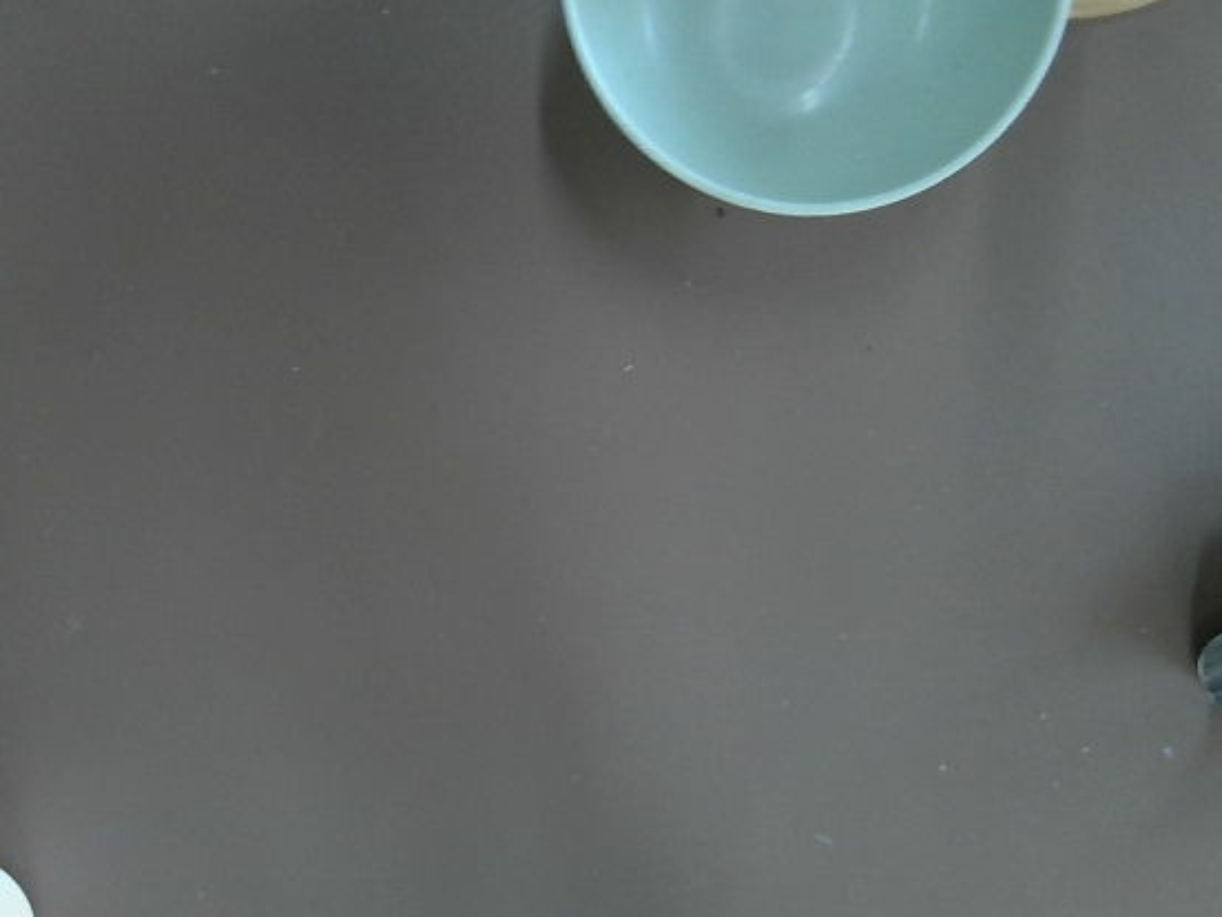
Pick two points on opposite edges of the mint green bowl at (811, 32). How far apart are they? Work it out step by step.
True span: about 12.7 cm
Opposite edges: (570, 34), (1061, 34)
Span in pixels = 1061 - 570 = 491 px
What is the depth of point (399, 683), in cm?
34.8
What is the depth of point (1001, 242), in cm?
32.6
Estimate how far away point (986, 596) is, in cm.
33.8
